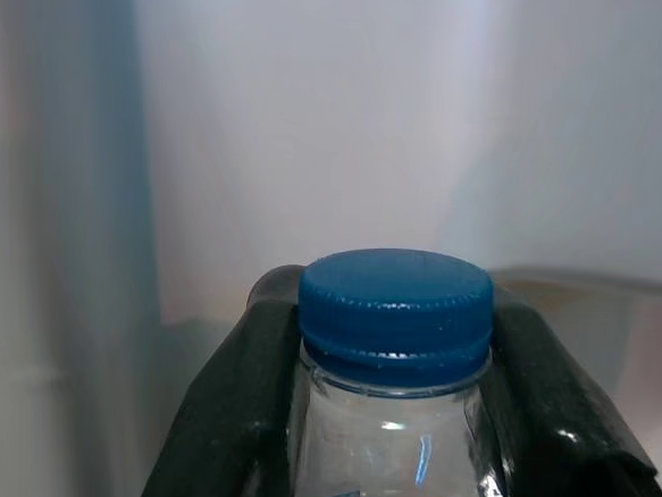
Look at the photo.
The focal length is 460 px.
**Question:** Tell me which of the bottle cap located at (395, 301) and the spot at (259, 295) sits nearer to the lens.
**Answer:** the bottle cap located at (395, 301)

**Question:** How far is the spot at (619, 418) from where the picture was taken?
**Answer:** about 6.0 centimetres

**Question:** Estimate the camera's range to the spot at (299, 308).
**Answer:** about 6.9 centimetres

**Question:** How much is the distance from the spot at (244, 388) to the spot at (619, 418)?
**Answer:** about 4.9 centimetres

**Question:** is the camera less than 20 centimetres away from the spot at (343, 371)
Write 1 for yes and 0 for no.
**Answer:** 1

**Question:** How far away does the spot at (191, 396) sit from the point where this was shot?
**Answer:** about 6.3 centimetres

